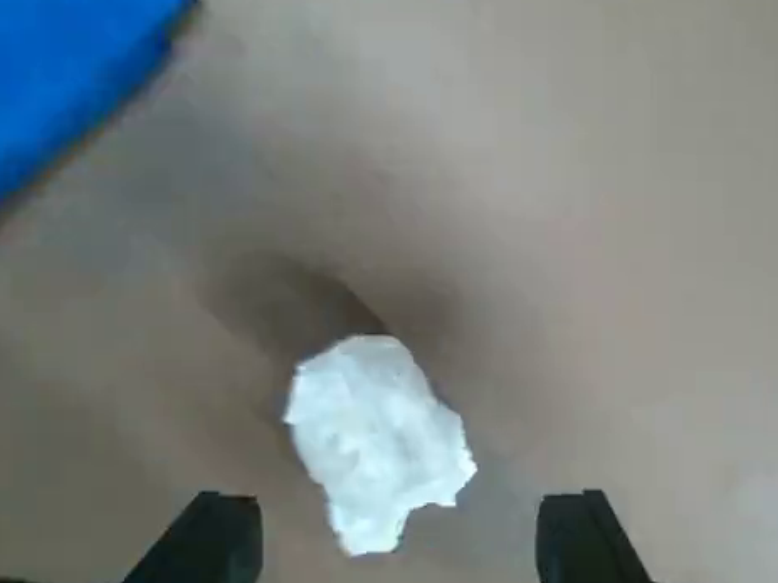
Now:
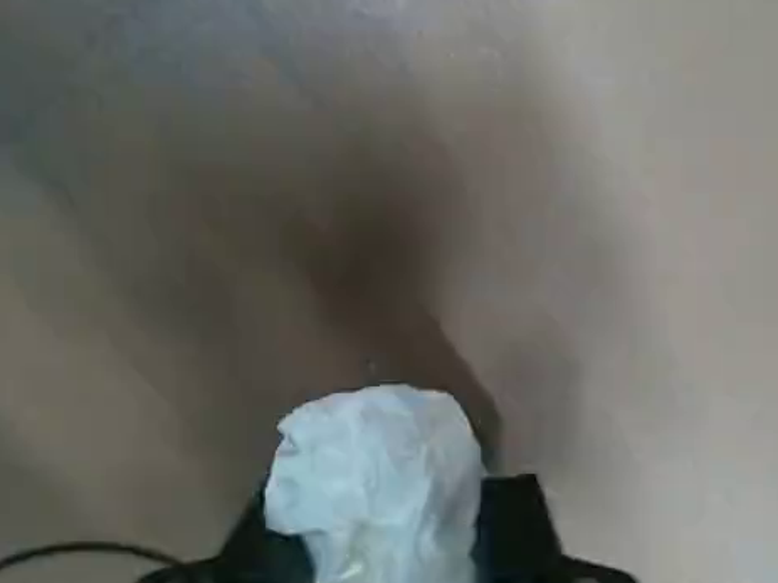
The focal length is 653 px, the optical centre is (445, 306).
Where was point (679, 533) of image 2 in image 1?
[556, 388]
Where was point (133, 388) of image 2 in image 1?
[218, 363]
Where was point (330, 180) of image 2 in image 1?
[305, 222]
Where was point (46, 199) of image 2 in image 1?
[155, 264]
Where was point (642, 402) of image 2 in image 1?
[509, 311]
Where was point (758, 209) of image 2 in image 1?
[541, 188]
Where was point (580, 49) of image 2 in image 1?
[420, 127]
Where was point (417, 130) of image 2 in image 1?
[345, 186]
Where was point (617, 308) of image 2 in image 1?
[479, 259]
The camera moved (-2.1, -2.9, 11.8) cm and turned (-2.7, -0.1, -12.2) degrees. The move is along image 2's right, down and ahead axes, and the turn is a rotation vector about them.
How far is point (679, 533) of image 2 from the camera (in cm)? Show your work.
In image 1: (556, 388)
Lens distortion: small
Corrected for the turn = (556, 388) rotated by (2.7, 0.1, 12.2) degrees = (540, 379)
Disparity in y = 379 - 533 = -154 px
Pixels from centre = 379 - 306 = 73 px
Depth = (focal length * move down - pixels from centre * move ahead) / disparity = (653 * (-2.9) - 73 * 11.8) / (-154) = (-1893.7 - 861.4) / (-154) = -2755.1 / (-154) = 17.9 cm
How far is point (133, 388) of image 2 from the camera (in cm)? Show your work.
In image 1: (218, 363)
Lens distortion: small
Corrected for the turn = (218, 363) rotated by (2.7, 0.1, 12.2) degrees = (216, 283)
Disparity in y = 283 - 388 = -105 px
Pixels from centre = 283 - 306 = -23 px
Depth = (focal length * move down - pixels from centre * move ahead) / disparity = (653 * (-2.9) - (-23) * 11.8) / (-105) = (-1893.7 - (-271.4)) / (-105) = -1622.3 / (-105) = 15.5 cm
